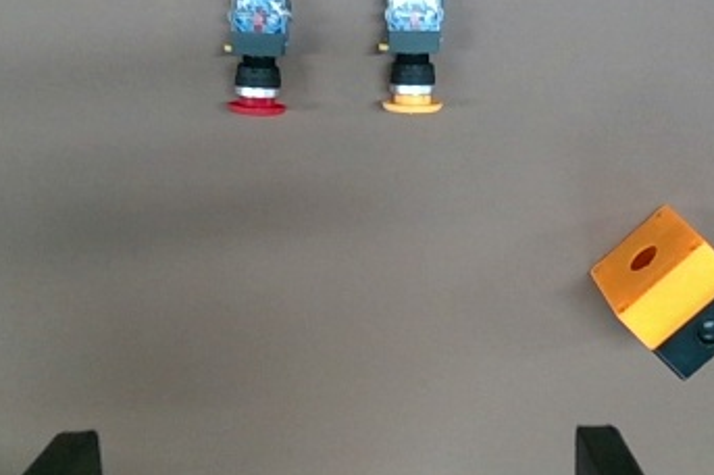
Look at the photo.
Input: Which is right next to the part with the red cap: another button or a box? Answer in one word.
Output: Button
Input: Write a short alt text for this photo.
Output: Two push-button parts and a yellow-orange box with a dark base lie on a plain grey surface.
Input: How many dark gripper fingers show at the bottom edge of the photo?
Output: Two fingers
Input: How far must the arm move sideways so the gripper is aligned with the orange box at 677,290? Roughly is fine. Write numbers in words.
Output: right by one hundred eighty-nine millimetres
